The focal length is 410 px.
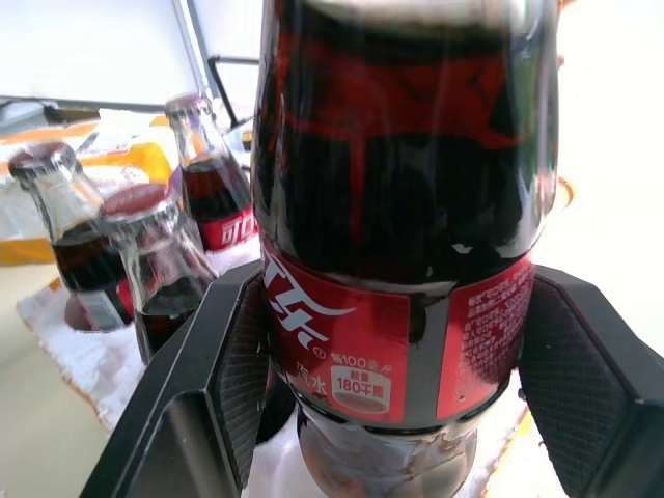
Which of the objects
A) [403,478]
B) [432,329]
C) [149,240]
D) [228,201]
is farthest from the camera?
[228,201]

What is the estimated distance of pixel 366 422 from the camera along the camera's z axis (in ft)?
0.233

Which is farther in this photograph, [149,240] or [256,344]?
[149,240]

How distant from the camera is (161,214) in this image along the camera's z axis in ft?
0.429

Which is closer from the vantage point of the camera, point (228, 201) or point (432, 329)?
point (432, 329)

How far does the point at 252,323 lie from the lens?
74 mm

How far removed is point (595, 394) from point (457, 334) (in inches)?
0.87

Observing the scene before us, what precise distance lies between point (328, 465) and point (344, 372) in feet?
0.116

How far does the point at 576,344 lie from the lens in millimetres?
66

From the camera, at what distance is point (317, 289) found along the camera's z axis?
0.062m

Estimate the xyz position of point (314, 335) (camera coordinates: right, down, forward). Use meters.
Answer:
(-0.002, 0.014, 0.066)

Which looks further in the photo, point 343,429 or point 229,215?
point 229,215

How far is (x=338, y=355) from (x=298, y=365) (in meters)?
0.011

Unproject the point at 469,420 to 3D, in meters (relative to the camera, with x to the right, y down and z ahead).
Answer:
(0.026, 0.032, 0.075)

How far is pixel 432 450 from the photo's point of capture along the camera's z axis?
7.8cm

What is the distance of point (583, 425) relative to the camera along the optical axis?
0.064m

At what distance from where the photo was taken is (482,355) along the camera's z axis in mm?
67

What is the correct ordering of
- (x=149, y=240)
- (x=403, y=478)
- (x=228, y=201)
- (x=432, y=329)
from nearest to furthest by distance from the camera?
(x=432, y=329) < (x=403, y=478) < (x=149, y=240) < (x=228, y=201)

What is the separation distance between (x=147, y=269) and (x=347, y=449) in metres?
0.094

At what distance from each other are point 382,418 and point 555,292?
38mm

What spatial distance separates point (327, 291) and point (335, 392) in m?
0.021

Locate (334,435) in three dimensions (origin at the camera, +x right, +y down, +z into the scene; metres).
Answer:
(0.001, 0.036, 0.079)

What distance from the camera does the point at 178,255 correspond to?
0.466 ft
